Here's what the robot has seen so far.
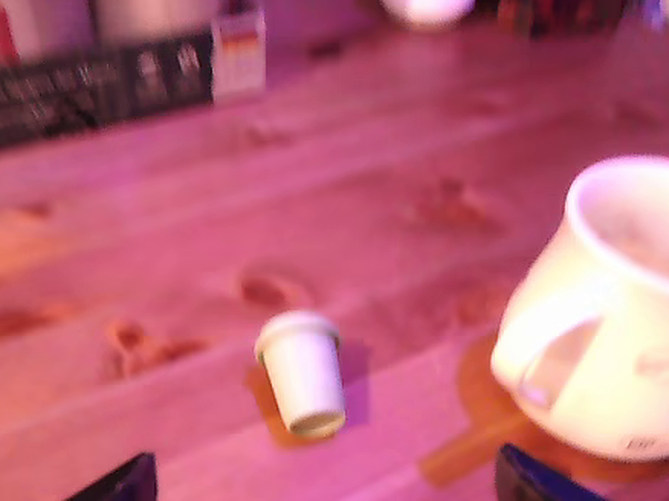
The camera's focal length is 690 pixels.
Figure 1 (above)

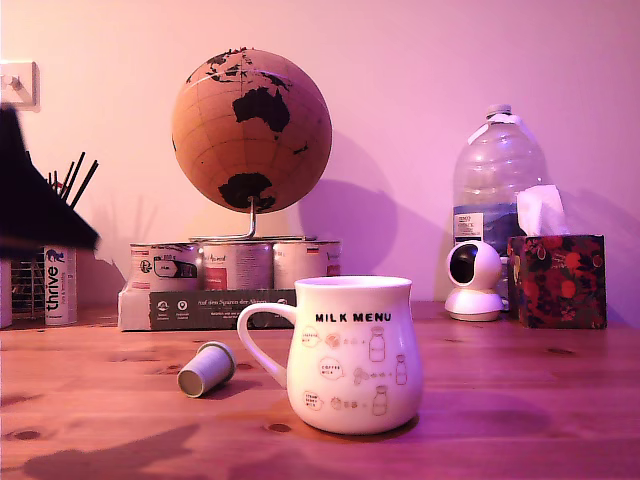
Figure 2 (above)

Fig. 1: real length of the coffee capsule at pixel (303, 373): 5.0 centimetres.
